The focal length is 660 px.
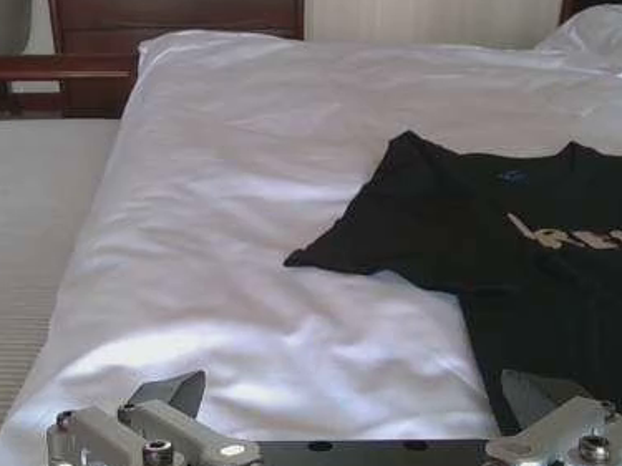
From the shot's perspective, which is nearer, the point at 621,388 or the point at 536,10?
the point at 621,388

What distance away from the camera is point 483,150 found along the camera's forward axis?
0.81m

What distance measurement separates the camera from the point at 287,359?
1.308 feet

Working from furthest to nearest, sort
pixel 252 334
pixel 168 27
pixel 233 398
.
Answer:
pixel 168 27 → pixel 252 334 → pixel 233 398

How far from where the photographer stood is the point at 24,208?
1062 mm

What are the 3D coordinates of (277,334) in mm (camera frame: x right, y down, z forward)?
(-21, 65, 420)

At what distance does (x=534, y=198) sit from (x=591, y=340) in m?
0.28

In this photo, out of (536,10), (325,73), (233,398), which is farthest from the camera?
(536,10)

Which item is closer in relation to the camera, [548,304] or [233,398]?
[233,398]

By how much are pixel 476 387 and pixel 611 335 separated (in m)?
0.11

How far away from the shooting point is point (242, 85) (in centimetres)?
111.7

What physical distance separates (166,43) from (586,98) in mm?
964

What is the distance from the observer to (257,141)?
0.82 metres

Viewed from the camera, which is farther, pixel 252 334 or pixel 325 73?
pixel 325 73

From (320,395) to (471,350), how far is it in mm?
104

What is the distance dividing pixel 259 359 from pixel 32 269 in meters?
0.58

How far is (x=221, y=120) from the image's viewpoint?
94.9 centimetres

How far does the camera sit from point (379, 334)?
1.380 feet

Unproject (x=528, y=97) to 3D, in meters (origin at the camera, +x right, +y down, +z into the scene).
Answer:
(0.370, -0.231, 1.104)

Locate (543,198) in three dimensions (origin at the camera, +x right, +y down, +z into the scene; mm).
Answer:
(242, -36, 676)

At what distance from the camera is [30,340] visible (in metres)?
0.72

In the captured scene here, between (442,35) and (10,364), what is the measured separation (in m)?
3.43

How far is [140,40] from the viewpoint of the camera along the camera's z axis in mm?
3017
